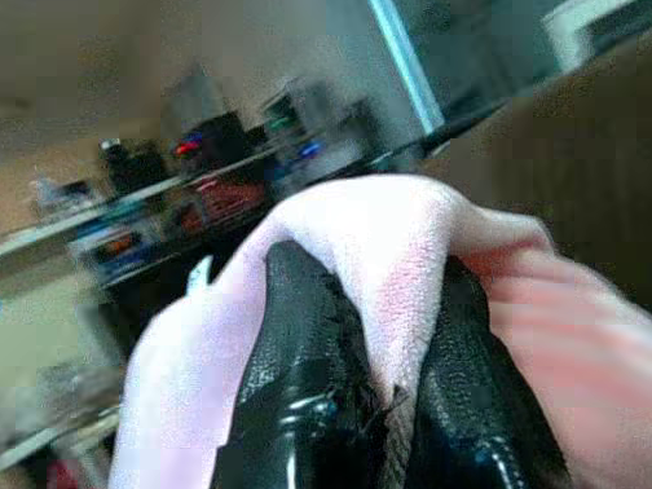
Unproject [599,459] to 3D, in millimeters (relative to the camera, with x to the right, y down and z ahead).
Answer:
(42, 33, 83)

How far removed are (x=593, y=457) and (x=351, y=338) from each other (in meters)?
0.05

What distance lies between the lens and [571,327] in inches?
3.99

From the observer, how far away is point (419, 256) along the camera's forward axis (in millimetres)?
72

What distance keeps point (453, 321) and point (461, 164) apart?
0.78 meters

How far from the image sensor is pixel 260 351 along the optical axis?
6.8 centimetres

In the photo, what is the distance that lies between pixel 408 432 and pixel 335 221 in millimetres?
35

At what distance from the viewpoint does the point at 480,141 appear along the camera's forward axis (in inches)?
31.60

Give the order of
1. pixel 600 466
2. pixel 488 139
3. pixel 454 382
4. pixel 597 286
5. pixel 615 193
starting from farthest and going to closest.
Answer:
1. pixel 488 139
2. pixel 615 193
3. pixel 597 286
4. pixel 600 466
5. pixel 454 382

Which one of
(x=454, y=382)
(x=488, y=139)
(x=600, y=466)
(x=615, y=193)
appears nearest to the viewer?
(x=454, y=382)

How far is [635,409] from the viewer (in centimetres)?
8.7

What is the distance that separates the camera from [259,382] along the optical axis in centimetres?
6.3

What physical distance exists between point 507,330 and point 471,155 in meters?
0.74

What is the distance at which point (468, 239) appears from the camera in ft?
0.30

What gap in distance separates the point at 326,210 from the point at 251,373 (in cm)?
3.2

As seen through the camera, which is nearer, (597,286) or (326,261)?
(326,261)

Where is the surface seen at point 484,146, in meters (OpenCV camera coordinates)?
(0.242, -0.149, 0.796)

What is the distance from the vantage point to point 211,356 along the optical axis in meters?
0.12

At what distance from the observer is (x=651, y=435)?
84mm

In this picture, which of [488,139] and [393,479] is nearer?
[393,479]

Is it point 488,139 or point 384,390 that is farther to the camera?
point 488,139

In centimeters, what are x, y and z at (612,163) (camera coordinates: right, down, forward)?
(33.5, -9.5, 60.8)

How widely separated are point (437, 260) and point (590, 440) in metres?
0.04
